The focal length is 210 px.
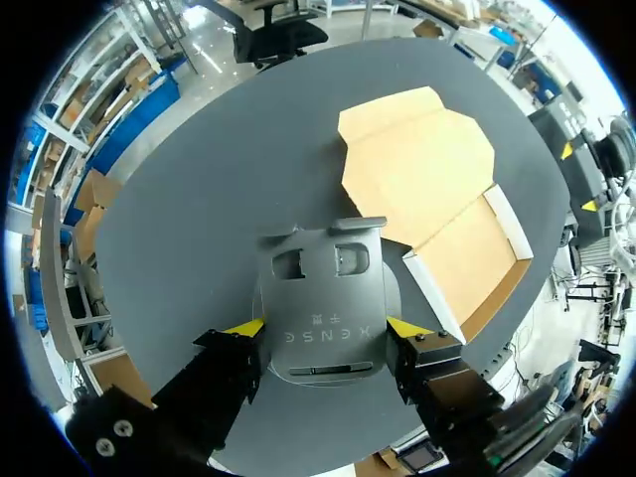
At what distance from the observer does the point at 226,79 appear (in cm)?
120.1

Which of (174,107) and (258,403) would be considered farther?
(174,107)

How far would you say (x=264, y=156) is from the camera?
0.917ft

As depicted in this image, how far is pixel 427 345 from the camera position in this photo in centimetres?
6.6

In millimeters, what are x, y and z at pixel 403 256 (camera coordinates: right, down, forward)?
(97, 14, 252)

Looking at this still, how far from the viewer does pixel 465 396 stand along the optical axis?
40 millimetres

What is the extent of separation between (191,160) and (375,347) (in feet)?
1.224

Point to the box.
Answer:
(467, 261)

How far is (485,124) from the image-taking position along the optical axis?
299 mm

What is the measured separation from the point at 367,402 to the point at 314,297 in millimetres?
251

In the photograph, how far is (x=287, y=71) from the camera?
308 mm

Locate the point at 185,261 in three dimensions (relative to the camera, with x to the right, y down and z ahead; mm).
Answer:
(-210, 23, 259)

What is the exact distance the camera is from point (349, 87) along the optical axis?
30.0 centimetres

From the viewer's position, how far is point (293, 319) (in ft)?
0.315

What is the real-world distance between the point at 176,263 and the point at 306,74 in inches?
16.28

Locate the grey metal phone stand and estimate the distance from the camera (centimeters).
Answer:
(322,319), 9.6 centimeters

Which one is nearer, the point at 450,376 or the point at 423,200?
the point at 450,376

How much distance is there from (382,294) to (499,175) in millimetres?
388

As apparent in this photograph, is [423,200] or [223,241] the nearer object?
[423,200]
